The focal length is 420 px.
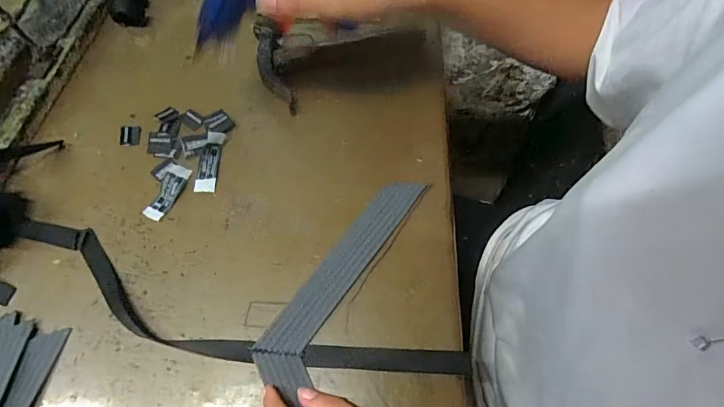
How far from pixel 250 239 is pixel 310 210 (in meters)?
0.059

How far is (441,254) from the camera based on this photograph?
0.356m

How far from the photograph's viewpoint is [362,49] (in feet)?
1.429

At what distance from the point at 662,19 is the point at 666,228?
0.568 feet

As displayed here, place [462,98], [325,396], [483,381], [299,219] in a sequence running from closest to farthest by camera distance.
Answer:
[325,396]
[299,219]
[483,381]
[462,98]

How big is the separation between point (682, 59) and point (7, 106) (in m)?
0.577

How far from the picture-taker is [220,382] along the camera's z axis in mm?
308

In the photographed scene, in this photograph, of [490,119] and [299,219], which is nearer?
[299,219]

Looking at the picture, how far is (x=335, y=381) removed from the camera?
12.15 inches

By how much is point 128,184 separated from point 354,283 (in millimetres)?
238

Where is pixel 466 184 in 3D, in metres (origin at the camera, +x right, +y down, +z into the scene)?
(0.217, -0.040, 0.895)

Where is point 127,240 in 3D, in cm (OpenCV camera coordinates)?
(-20.8, 3.2, 36.4)

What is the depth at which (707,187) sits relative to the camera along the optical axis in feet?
0.663

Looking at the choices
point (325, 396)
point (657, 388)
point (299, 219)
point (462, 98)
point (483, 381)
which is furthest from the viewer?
point (462, 98)

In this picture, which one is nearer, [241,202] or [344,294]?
[344,294]

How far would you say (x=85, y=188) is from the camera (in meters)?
0.389

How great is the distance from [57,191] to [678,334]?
48.0 centimetres

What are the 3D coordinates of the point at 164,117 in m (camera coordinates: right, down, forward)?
(-0.205, -0.089, 0.424)

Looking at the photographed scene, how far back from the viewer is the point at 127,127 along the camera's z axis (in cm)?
42.3

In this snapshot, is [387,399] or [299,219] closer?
[387,399]

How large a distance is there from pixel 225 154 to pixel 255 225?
0.087m

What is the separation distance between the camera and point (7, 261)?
35.7cm

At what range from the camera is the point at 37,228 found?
0.369 meters
